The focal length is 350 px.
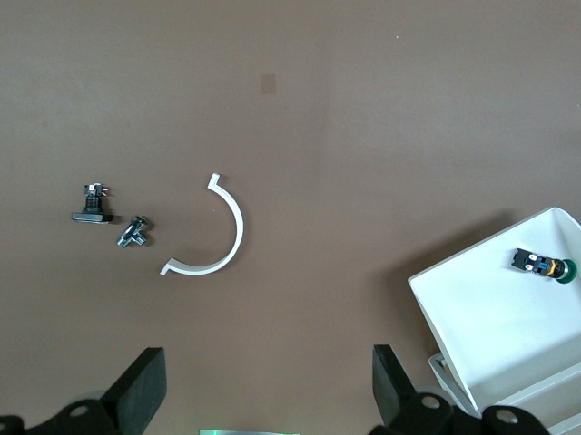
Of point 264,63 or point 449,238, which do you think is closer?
point 264,63

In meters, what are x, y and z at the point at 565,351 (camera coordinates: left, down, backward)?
(-0.434, 0.208, -0.557)

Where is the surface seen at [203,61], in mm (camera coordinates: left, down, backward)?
(141, -254, -553)

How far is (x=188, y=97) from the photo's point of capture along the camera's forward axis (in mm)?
563

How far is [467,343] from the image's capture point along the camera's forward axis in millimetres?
574

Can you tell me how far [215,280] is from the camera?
0.620m

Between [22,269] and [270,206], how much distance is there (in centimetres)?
44.9

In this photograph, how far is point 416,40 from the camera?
0.552 meters

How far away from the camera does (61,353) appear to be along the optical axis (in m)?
0.640

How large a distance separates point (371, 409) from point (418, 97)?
1.893 ft

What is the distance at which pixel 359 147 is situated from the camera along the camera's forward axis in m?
0.582

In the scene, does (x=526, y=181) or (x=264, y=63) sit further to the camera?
(x=526, y=181)

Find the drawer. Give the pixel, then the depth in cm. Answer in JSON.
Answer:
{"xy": [490, 317], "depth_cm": 57.0}

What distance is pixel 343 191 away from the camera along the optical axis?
0.595 meters

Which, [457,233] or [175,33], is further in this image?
[457,233]

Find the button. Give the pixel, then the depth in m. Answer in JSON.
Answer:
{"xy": [544, 265], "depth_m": 0.524}

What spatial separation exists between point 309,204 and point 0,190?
1.699ft

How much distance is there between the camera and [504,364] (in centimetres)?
57.0

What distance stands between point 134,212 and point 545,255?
26.22 inches
